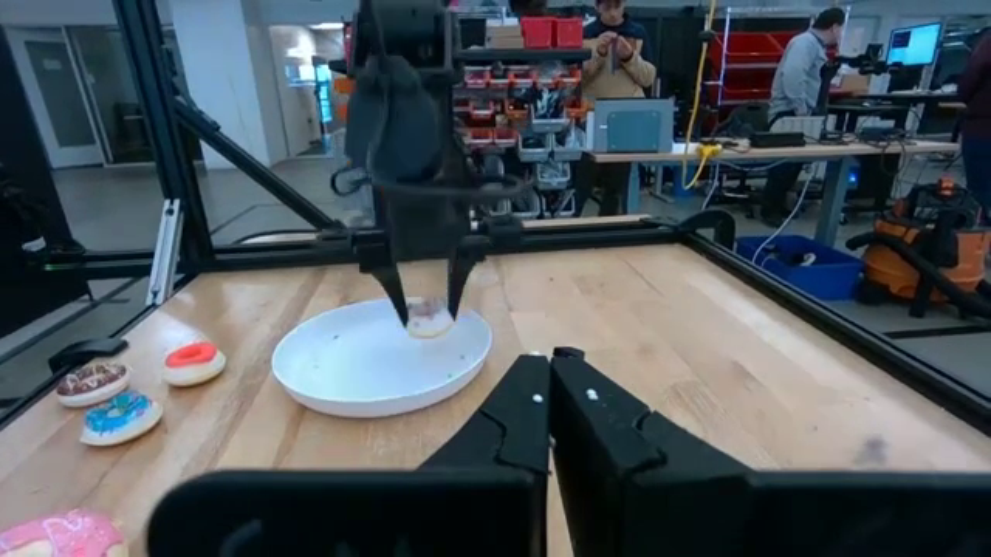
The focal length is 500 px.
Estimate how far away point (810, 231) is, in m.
3.264
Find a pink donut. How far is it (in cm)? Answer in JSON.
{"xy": [78, 534], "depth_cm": 25.6}
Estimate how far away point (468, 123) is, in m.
2.332
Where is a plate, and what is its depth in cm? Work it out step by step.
Position in the image: (356, 370)
Edges: (273, 358), (483, 358)
Size in pixels = 483 − 273 = 210 px
Actual size ≈ 18.4 cm
Depth = focal length × actual size ÷ size in pixels = 500 × 18.4 ÷ 210 = 43.8 cm
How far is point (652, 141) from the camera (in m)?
2.308
